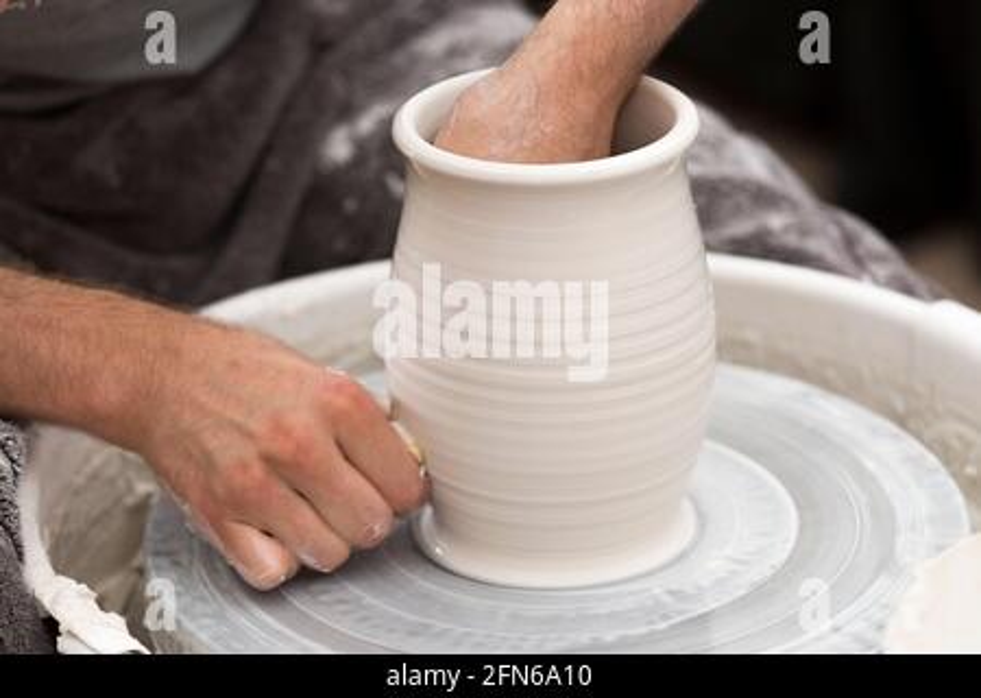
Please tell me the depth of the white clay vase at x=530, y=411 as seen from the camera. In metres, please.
1.086 metres
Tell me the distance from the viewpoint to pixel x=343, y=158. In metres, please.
1.488 metres
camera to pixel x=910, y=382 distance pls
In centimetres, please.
127.0 centimetres
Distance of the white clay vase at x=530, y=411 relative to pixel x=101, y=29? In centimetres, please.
41.6 centimetres
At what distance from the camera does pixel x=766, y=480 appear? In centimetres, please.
119.8 centimetres
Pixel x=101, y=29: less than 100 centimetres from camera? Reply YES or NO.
NO
